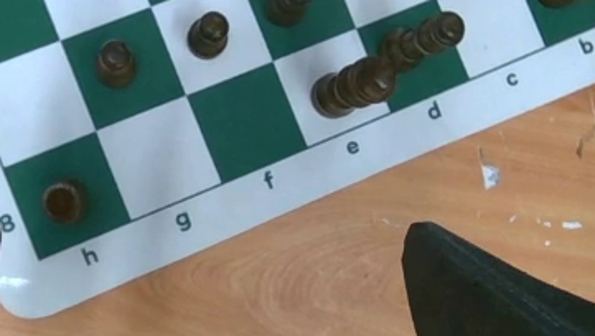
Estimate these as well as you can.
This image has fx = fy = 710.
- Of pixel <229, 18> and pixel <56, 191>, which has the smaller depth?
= pixel <56, 191>
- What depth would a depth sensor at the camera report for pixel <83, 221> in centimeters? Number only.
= 25.9
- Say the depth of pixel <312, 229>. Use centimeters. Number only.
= 28.3
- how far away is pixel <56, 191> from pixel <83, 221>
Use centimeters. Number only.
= 2.9
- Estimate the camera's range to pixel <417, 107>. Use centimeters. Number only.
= 29.5
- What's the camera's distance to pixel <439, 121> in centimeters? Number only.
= 29.7
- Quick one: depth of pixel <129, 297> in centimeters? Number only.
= 26.4
